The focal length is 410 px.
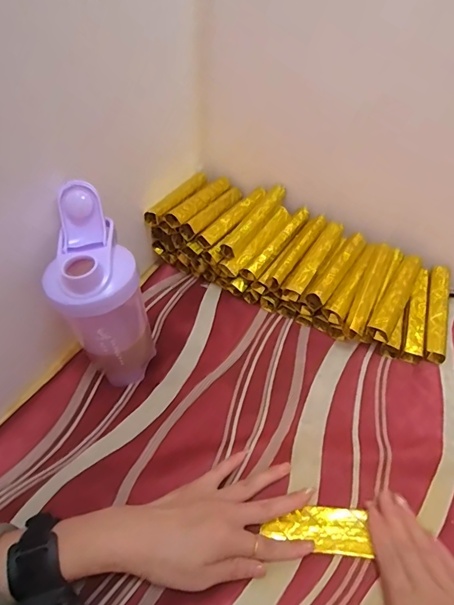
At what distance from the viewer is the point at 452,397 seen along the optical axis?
1.427 ft

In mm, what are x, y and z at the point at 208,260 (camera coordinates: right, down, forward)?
(-25, -57, 551)

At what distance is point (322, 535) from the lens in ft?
1.15

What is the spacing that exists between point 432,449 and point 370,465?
63 millimetres

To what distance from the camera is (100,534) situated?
12.35 inches

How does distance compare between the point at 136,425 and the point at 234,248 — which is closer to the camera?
the point at 136,425

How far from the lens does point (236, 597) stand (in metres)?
0.33

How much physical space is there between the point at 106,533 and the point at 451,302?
46.1 cm

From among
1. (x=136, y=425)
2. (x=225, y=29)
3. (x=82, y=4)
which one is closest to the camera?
(x=82, y=4)

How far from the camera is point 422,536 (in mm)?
342

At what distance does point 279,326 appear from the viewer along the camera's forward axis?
1.701 ft

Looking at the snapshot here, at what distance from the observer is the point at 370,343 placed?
1.605ft

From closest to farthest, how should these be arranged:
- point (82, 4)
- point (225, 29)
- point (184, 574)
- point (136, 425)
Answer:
1. point (184, 574)
2. point (82, 4)
3. point (136, 425)
4. point (225, 29)

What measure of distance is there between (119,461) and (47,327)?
17.8 cm

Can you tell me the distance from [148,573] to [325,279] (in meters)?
0.34

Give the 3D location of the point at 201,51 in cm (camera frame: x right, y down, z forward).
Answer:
(-3.2, -31.1, 50.6)

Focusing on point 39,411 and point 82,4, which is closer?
point 82,4

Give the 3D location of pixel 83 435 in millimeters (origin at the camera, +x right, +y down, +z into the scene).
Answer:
(-152, 140, 431)

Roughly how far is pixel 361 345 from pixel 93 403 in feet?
1.04

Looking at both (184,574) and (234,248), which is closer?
(184,574)

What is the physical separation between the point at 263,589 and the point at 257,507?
6.0 cm

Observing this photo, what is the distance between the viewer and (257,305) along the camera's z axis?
541mm

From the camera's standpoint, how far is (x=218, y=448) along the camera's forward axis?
41.0 centimetres
